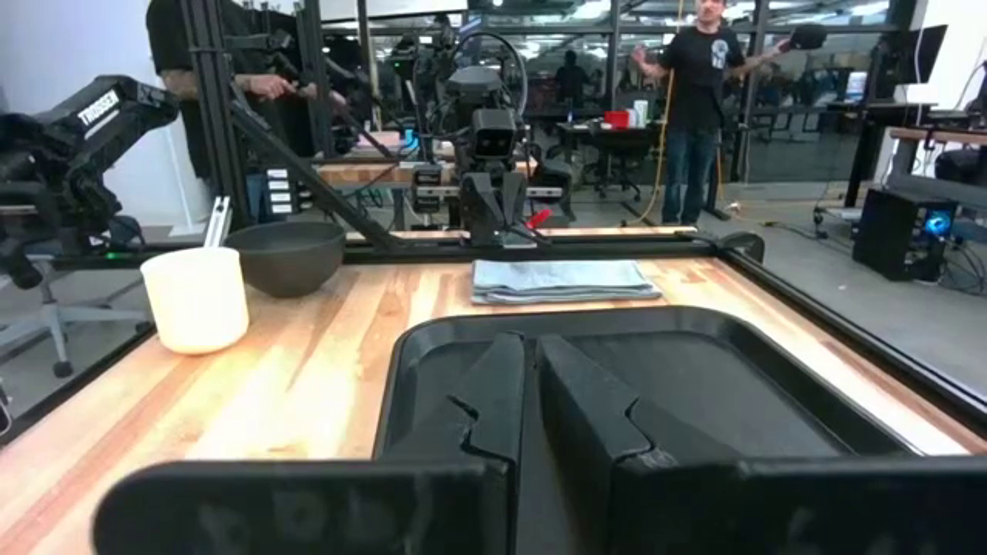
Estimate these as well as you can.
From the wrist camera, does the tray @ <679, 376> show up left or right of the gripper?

Right

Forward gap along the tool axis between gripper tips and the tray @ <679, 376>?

Around 11.7 inches

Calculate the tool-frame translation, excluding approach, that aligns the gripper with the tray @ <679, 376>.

Right by 6.3 inches; down by 7.4 inches

